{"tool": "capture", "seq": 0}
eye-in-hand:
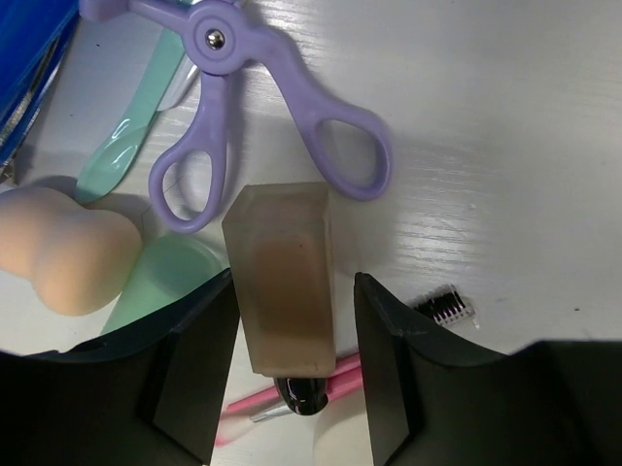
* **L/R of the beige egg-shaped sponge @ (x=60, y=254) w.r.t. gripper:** left
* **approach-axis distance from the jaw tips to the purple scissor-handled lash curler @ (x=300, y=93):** 2.9 cm
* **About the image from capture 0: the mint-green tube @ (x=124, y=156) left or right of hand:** left
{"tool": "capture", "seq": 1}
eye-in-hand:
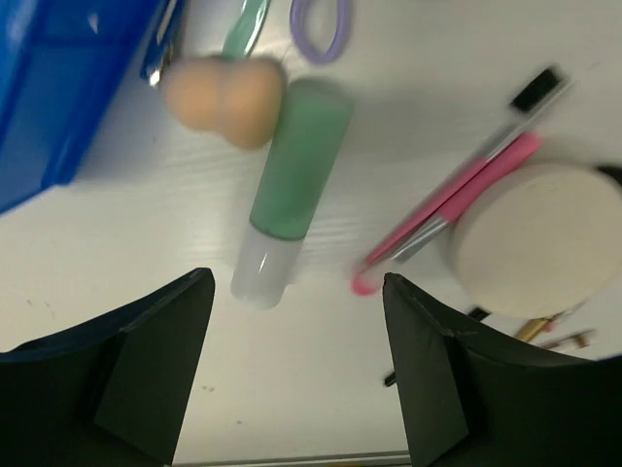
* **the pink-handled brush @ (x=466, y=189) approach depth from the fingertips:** 6.3 cm
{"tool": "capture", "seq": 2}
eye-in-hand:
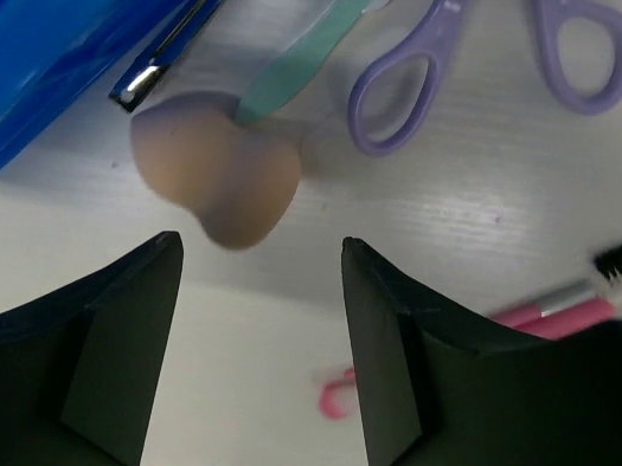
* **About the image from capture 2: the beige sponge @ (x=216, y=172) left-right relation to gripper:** left
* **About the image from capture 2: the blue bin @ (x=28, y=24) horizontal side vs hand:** left
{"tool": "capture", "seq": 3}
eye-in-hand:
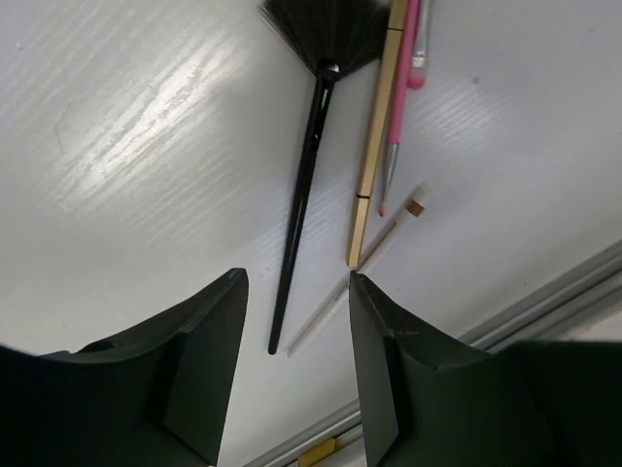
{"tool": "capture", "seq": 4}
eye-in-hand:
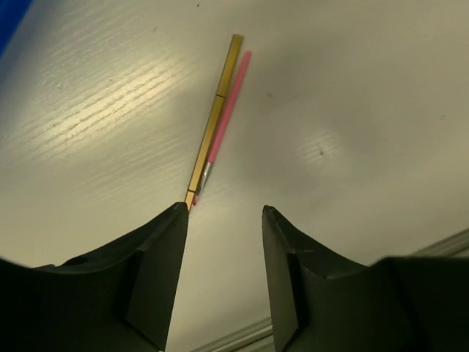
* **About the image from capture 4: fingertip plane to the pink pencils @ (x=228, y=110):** 8.4 cm
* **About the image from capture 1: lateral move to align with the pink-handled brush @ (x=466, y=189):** 8.6 cm right
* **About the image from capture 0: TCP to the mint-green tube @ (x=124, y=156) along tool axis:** 2.6 cm
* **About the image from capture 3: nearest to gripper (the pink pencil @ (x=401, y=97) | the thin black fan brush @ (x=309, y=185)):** the thin black fan brush
